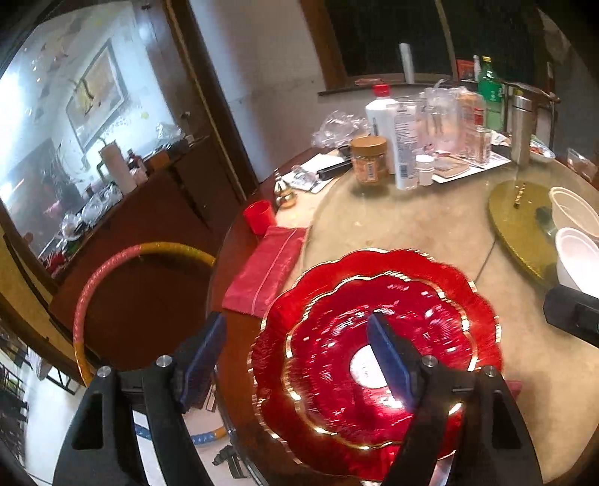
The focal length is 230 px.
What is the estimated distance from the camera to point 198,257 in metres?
0.950

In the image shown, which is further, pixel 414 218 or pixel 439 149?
pixel 439 149

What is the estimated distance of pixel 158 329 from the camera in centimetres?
82.4

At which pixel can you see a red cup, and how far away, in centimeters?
(258, 217), 41.3 centimeters

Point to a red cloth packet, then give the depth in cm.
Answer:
(266,273), 32.9 cm

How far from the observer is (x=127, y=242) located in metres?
0.763

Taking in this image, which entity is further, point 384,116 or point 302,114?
point 302,114

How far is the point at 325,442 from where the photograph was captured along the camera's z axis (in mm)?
119

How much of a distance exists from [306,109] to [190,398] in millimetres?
1718

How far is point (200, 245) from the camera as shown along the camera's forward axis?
115.2 centimetres

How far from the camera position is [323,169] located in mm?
515

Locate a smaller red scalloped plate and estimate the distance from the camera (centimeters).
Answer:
(337, 337), 19.9 centimeters

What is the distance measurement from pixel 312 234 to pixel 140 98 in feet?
4.168

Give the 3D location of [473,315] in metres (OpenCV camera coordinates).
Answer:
(0.148, 0.053, 0.147)

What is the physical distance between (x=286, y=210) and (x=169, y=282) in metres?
0.724

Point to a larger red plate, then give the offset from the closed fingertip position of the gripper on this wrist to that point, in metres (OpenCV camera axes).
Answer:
(374,262), offset (0.077, -0.026, 0.087)

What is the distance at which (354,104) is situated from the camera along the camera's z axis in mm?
1286

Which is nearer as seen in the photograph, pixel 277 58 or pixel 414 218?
pixel 414 218

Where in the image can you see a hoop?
(142, 254)

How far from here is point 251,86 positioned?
1.355m

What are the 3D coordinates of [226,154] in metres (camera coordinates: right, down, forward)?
(-0.496, -0.699, 1.471)

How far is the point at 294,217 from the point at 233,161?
1.333 metres
